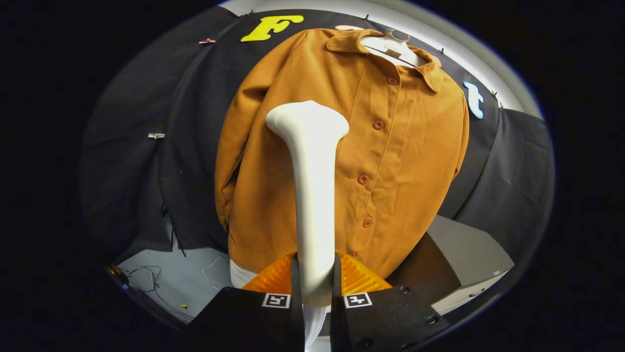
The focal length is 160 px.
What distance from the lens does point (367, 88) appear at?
0.686ft

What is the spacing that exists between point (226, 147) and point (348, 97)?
21.1 cm

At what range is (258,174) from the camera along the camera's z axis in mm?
234

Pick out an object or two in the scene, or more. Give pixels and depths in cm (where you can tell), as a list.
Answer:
- white hanger [392, 48]
- white garment steamer [310, 186]: 12.3 cm
- black cloth wall [194, 161]: 68.6 cm
- orange buttoned shirt [395, 161]: 22.7 cm

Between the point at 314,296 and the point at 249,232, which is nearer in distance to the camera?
the point at 314,296

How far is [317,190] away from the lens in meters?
0.122

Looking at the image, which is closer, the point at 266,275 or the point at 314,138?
the point at 266,275

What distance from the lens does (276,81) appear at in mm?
209

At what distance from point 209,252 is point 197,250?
0.124 m

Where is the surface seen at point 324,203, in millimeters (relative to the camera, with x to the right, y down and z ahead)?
(9, 23, 121)

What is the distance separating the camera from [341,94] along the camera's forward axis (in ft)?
0.713

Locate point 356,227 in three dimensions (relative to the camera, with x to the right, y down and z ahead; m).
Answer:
(0.072, 0.094, 0.248)

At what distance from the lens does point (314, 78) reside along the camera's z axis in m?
0.209

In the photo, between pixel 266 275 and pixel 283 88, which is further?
pixel 283 88

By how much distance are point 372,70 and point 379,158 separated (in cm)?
16.9

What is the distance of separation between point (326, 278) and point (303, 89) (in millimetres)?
261

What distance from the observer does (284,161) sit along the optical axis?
231 millimetres

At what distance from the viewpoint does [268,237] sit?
252mm
